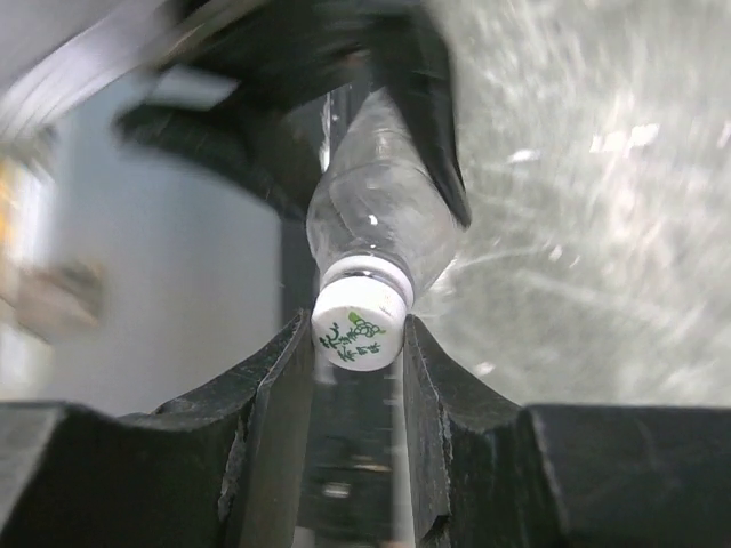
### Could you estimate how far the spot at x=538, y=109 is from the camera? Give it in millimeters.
376 millimeters from the camera.

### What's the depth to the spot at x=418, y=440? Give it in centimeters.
Roughly 9.6 centimeters from the viewpoint.

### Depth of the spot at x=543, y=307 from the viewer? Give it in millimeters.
Looks like 346 millimeters.

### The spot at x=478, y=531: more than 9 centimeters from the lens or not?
no

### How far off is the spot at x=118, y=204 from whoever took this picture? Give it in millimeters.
Around 551 millimeters.

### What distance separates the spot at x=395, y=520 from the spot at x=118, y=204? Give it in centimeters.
The distance is about 47.8 centimeters.

